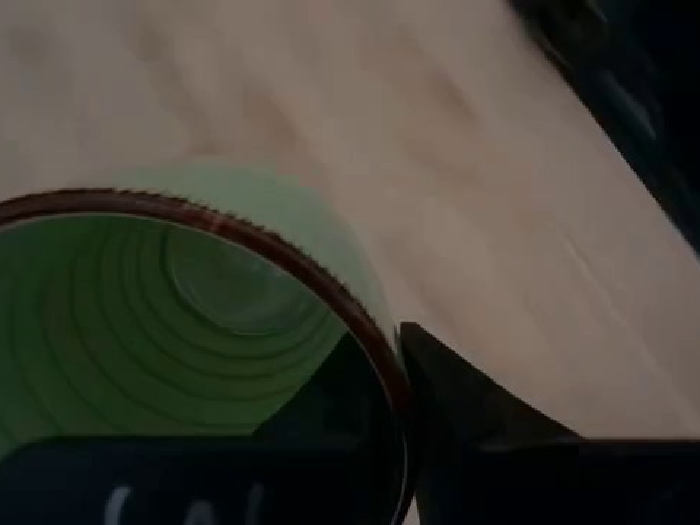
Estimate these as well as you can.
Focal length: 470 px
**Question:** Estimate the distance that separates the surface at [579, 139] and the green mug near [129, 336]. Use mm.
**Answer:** ~266 mm

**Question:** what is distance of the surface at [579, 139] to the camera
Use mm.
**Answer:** ~281 mm

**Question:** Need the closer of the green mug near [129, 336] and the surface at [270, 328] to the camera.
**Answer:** The green mug near [129, 336]

